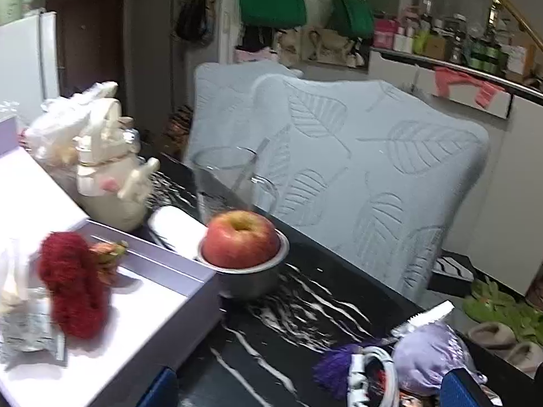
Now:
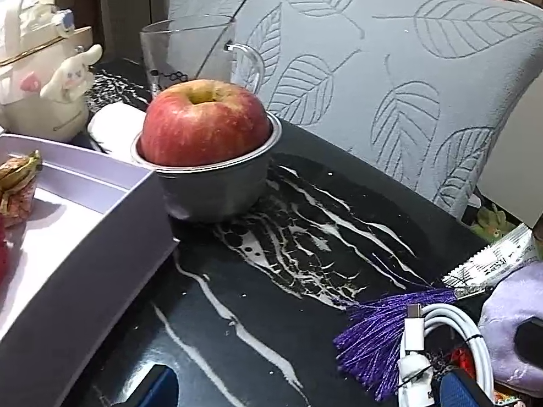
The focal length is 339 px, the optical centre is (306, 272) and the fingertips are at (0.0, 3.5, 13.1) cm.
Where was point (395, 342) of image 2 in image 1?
[348, 368]
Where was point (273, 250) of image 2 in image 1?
[281, 318]
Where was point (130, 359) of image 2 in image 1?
[196, 375]
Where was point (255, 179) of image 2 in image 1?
[272, 275]
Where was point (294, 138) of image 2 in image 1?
[297, 243]
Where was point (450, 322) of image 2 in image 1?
[377, 355]
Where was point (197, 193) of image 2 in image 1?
[237, 283]
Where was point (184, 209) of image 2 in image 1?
[229, 292]
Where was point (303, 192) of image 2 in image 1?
[301, 283]
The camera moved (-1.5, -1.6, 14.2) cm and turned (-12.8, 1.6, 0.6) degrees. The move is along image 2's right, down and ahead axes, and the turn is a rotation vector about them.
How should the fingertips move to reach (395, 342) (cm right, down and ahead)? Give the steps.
Same point in image 1: (348, 368)
Lens distortion: small
Corrected for the turn = (348, 368) rotated by (12.8, -1.6, -0.6) degrees = (338, 289)
Disparity in x = 338 − 395 = -57 px
Pixels from centre = 338 − 306 = 32 px
Depth = (focal length × move right − pixels from centre × move ahead) ÷ disparity = (339 × (-1.5) − 32 × 14.2) ÷ (-57) = (-508.5 − 454.4) ÷ (-57) = -962.9 ÷ (-57) = 16.9 cm
Right of the camera ≈ 4.7 cm
Down from the camera ≈ 3.7 cm
Offset = (right, down, depth) − fingertips = (4.7, 3.7, 16.9) − (0.0, 3.5, 13.1) = (4.7, 0.2, 3.8) cm
Would the fingertips close on that exact spot? no
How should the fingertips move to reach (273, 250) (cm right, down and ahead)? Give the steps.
Same point in image 1: (281, 318)
Lens distortion: small
Corrected for the turn = (281, 318) rotated by (12.8, -1.6, -0.6) degrees = (272, 242)
Disparity in y = 242 − 250 = -8 px, too small to triangulate
Estimated depth ≈ 20.9 cm
Right of the camera = (x − centre x) × depth ÷ focal length = (273 − 306) × 20.9 ÷ 339 = -2.0 cm
Down from the camera = (y − centre y) × depth ÷ focal length = (250 − 272) × 20.9 ÷ 339 = -1.4 cm
Offset = (right, down, depth) − fingertips = (-2.0, -1.4, 20.9) − (0.0, 3.5, 13.1) = (-2.0, -4.9, 7.8) cm
Would the fingertips close on that exact spot? no
